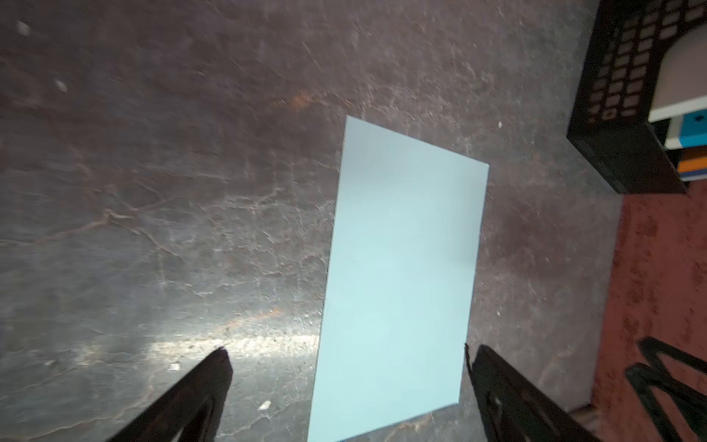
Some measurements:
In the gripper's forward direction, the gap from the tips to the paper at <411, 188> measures 19 cm.
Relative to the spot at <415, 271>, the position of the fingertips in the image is lower.
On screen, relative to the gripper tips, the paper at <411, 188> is higher.
